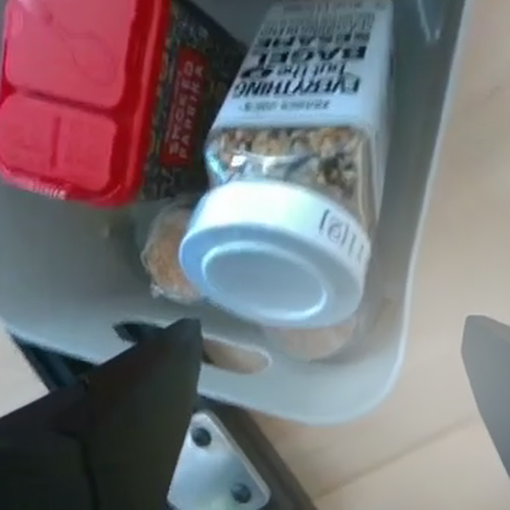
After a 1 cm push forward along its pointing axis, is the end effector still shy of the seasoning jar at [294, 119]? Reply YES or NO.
YES

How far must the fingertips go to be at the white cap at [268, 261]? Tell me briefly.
Around 2.3 cm to the white cap at [268, 261].

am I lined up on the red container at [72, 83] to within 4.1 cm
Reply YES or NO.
NO

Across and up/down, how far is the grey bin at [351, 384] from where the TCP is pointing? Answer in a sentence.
The offset is 0.8 cm right and 3.0 cm down.

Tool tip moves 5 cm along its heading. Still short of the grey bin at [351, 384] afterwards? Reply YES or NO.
NO

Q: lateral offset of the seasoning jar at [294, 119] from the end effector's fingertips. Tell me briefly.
About 0.9 cm left, I think.

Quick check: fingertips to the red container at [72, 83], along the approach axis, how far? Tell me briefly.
Around 3.9 cm to go.

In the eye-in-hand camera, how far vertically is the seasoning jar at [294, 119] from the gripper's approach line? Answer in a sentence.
That's 4.7 cm up, gripper frame.

